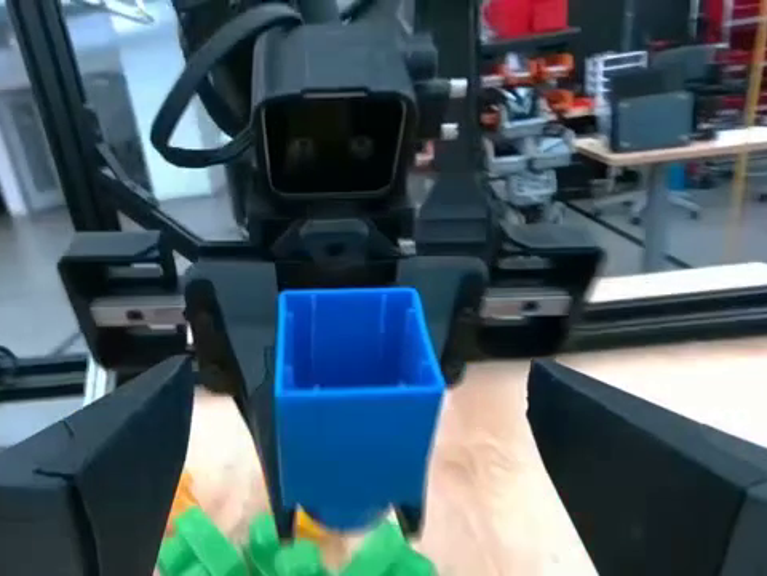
For a two-finger grasp, how wide is the blue block @ <357, 370>? In mm, please.

approx. 30 mm

What is the longest dimension of the blue block @ <357, 370>? In mm, please.

approx. 55 mm

